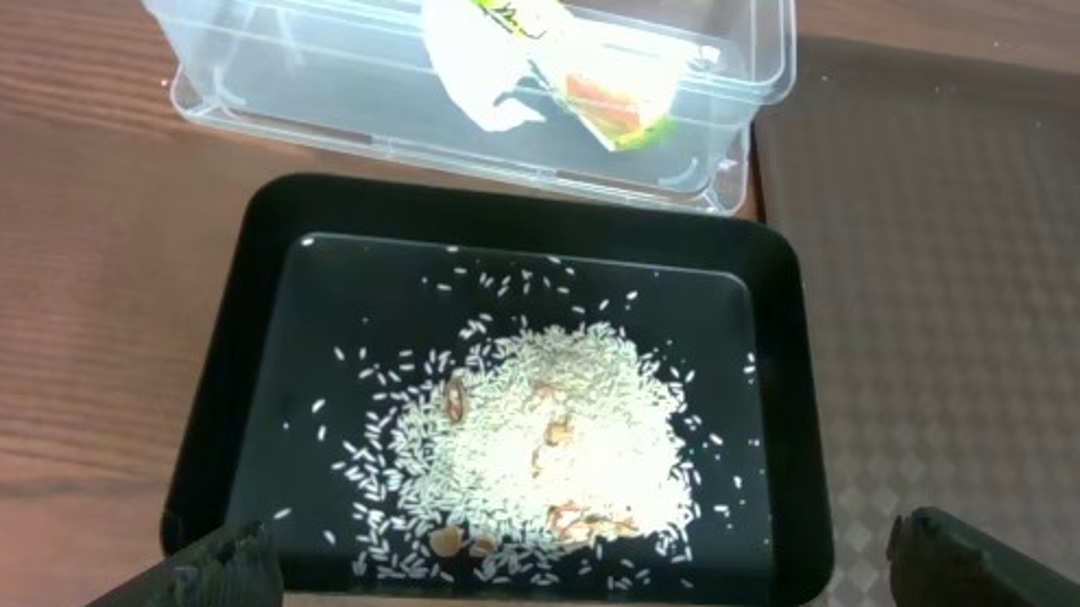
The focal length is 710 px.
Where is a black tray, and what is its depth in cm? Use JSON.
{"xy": [348, 243], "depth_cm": 36.8}
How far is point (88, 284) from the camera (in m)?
0.340
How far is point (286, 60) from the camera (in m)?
0.343
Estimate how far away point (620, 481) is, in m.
0.335
